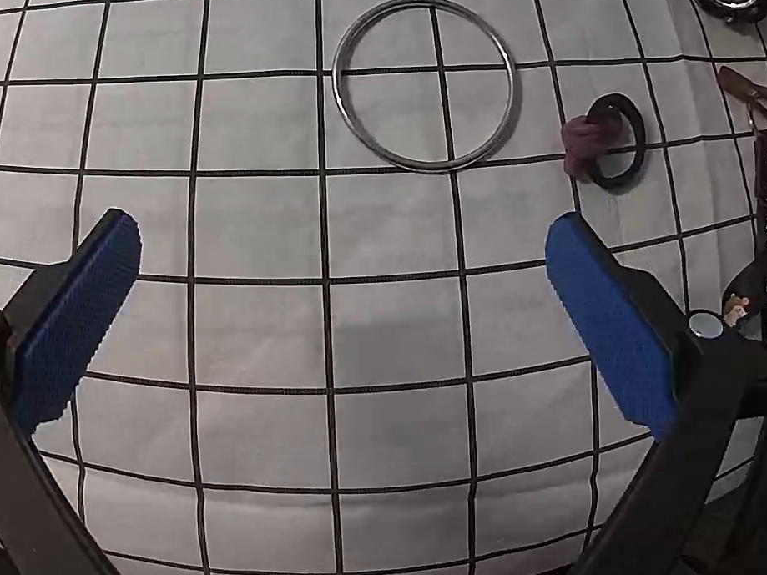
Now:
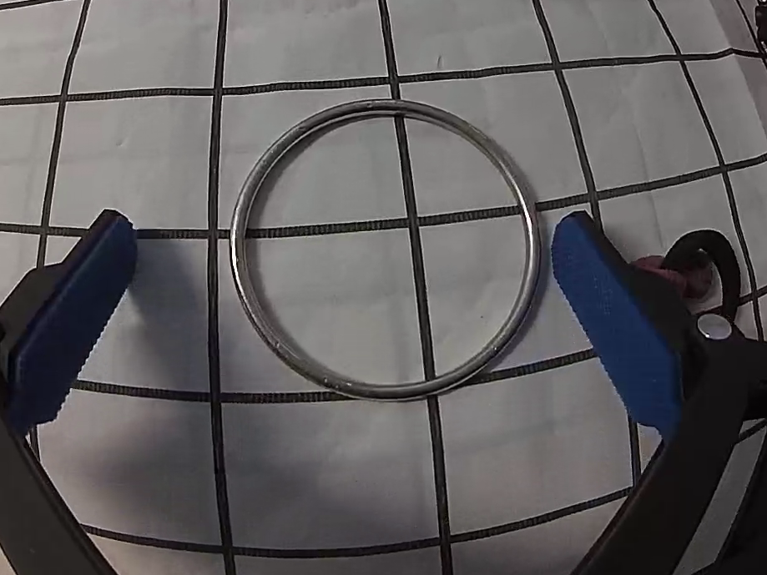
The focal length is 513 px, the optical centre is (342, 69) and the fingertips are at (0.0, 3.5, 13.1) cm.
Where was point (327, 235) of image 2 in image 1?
[390, 74]
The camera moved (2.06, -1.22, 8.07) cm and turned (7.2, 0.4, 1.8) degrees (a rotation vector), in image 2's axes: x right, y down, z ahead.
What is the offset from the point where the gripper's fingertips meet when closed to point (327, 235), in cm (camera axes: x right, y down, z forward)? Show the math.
In image 1: (390, 74)
Lens distortion: small
With the camera's turn undone = (390, 74) rotated by (-7.2, -0.4, -1.8) degrees = (388, 137)
Parallax in y = 137 - 235 = -98 px
Pixels from centre = 137 - 69 = 68 px
Depth = (focal length * move down - pixels from centre * move ahead) / parallax = (513 * (-1.22) - 68 * 8.07) / (-98) = (-625.86 - 548.76) / (-98) = -1174.62 / (-98) = 12.0 cm
Right of the camera = (x - centre x) * depth / focal length = (327 - 342) * 12.0 / 513 = -0.4 cm
Down from the camera = (y - centre y) * depth / focal length = (235 - 69) * 12.0 / 513 = 3.9 cm
From the fingertips = (right, down, depth) - fingertips = (-0.4, 3.9, 12.0) - (0.0, 3.5, 13.1) = (-0.4, 0.4, -1.1) cm
Between the fingers? yes
